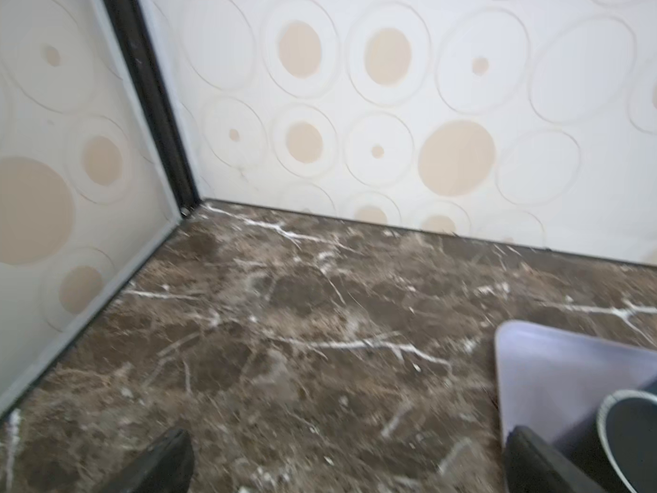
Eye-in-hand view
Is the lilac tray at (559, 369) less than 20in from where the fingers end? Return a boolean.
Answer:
True
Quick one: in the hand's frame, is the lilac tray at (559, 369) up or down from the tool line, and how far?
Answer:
5.9in down
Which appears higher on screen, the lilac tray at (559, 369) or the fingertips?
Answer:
The lilac tray at (559, 369)
